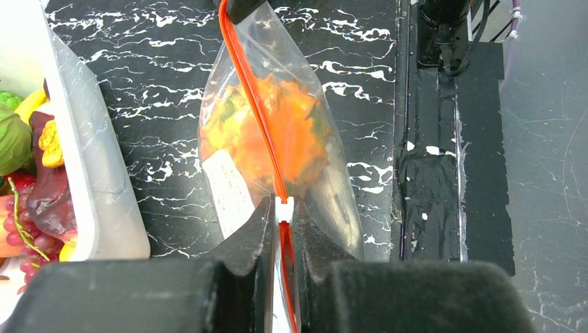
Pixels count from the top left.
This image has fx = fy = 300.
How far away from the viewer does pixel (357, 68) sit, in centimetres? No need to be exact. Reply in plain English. The camera is 45 centimetres from pixel (357, 68).
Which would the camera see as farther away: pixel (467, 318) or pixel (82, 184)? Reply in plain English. Pixel (82, 184), it's more distant.
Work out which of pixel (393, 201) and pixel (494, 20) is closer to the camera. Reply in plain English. I'd say pixel (393, 201).
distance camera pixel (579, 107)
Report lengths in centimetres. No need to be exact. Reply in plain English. 38 centimetres from the camera.
